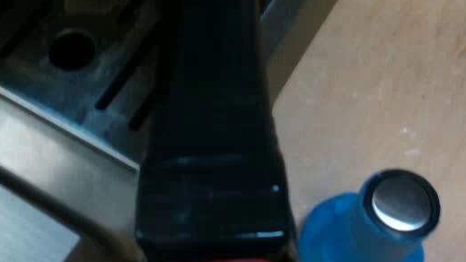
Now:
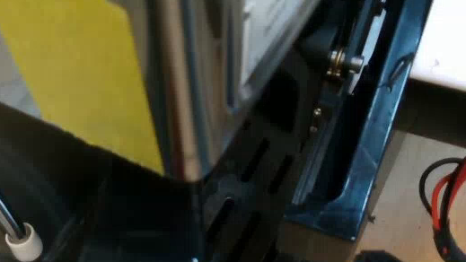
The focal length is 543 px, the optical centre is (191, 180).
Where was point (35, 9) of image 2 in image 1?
out of view
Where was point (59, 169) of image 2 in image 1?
out of view
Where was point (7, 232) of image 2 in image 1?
out of view
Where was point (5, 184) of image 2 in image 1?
out of view
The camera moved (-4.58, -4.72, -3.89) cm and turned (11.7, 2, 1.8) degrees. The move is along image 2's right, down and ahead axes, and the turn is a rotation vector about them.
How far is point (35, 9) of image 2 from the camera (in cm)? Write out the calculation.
In image 1: out of view, so can't triangulate
Depth ≈ 7.8 cm
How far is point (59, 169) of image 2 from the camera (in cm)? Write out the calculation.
In image 1: out of view, so can't triangulate
Depth ≈ 24.7 cm
